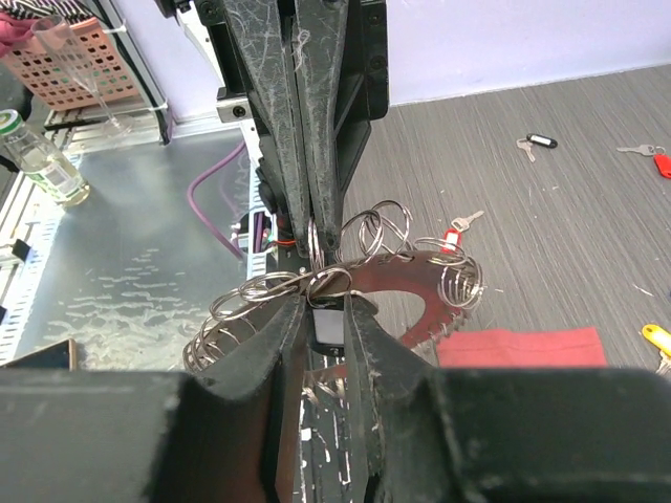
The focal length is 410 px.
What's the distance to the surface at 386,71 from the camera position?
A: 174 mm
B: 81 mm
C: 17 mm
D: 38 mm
A
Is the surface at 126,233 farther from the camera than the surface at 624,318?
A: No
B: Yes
B
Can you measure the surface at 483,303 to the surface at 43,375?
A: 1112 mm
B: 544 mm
B
